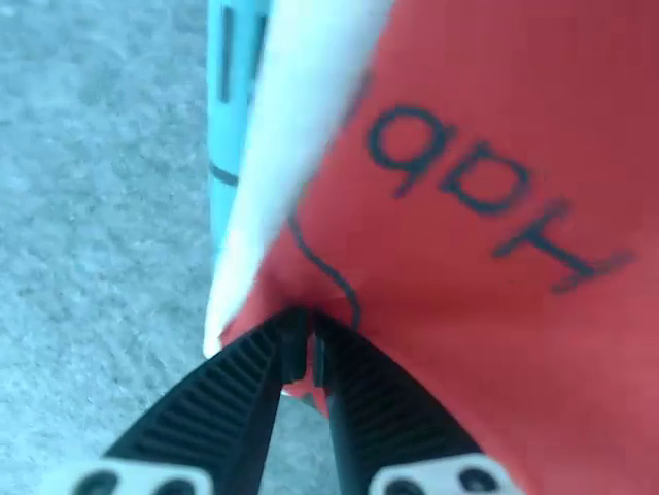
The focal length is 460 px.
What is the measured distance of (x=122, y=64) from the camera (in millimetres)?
112

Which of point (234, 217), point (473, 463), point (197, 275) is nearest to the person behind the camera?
point (473, 463)

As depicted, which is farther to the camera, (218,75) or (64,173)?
(64,173)

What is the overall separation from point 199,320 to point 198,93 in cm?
7.8

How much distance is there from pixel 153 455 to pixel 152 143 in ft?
0.26

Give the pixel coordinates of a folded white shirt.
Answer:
[300,114]

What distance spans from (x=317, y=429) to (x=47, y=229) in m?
0.12

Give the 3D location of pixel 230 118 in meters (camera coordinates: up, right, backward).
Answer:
(0.027, -0.023, -0.096)

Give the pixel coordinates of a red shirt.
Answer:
[494,310]

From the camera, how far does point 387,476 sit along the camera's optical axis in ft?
0.24

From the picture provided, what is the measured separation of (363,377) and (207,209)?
67 mm

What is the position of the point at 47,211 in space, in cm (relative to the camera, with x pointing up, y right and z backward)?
(1.1, -8.7, -13.9)

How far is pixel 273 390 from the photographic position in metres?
0.11

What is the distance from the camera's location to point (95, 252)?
14.6cm

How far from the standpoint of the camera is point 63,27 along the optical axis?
4.26 inches

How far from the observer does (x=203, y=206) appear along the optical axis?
134 mm

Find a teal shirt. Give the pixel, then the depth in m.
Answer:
(232, 124), 0.097 m

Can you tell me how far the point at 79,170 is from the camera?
0.13 m

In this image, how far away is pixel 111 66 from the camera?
0.369 ft

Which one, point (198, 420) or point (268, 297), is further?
point (268, 297)
